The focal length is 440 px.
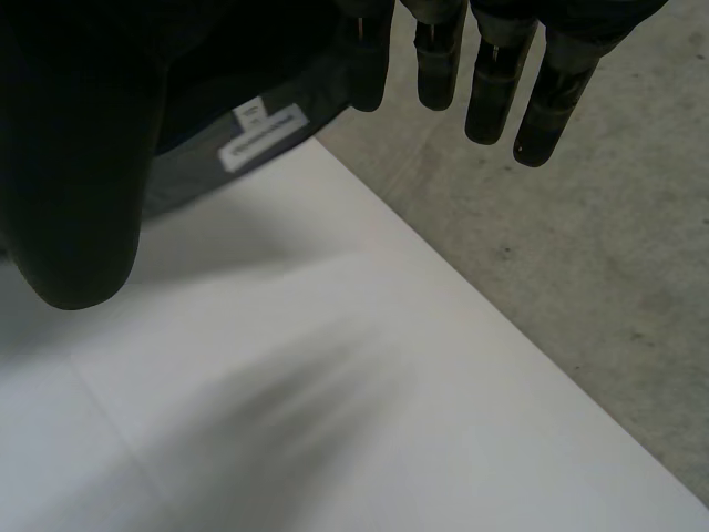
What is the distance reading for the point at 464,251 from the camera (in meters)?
0.678

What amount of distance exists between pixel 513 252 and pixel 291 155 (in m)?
0.367

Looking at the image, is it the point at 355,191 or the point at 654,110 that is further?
the point at 355,191

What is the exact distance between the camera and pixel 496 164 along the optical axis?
24.78 inches

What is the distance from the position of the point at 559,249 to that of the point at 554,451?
0.266 metres

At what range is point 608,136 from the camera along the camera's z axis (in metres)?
0.550

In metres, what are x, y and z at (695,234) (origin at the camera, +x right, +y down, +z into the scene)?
(0.415, -0.034, 0.520)

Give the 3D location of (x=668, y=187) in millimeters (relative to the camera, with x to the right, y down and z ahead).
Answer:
(387, -91, 526)

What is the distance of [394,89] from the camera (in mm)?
691

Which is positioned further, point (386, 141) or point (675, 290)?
point (386, 141)

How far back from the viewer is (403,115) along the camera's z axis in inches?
27.23

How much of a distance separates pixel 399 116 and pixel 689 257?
1.440ft

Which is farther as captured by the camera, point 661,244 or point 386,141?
point 386,141

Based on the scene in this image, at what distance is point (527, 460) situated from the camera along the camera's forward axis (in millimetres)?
449

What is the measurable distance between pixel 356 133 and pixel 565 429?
53.7 cm

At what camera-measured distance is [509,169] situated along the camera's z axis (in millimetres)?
622

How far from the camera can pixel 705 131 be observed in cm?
49.8
